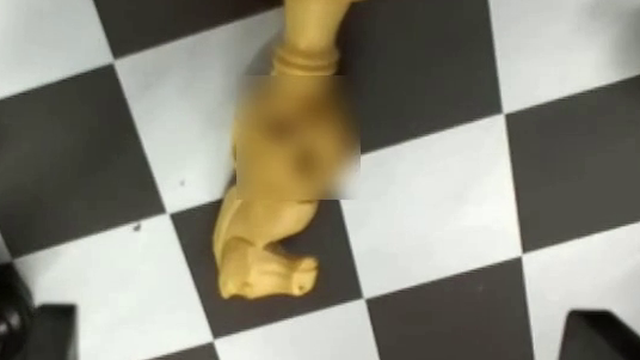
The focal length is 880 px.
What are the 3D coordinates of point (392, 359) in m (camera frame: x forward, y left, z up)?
(0.234, -0.018, -0.047)

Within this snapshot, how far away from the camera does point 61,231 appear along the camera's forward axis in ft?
0.648

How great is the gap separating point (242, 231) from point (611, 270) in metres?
0.097

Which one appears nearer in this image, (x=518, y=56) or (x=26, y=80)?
(x=26, y=80)

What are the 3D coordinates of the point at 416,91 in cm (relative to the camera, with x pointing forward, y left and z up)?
(20.1, -2.0, 1.9)

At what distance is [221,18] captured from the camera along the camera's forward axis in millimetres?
184

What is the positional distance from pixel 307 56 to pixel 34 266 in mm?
83

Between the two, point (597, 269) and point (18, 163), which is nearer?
point (18, 163)

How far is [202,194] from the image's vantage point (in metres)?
0.201

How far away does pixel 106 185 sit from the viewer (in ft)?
0.640

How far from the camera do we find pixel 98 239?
0.200m

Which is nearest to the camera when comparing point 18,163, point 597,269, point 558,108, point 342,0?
point 342,0

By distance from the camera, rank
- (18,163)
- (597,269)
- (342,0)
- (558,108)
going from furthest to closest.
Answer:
(597,269) → (558,108) → (18,163) → (342,0)

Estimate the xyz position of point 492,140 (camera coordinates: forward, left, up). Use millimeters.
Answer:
(210, -38, 9)

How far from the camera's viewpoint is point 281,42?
0.619 feet

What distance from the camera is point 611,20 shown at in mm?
203

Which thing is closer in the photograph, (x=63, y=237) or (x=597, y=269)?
(x=63, y=237)

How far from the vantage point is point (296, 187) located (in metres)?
0.177

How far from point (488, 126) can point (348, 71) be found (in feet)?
0.118

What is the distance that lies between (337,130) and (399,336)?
0.076 meters

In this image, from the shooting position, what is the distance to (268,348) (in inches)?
8.84

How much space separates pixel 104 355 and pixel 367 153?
0.083 meters

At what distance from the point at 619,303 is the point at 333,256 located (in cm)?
7.7
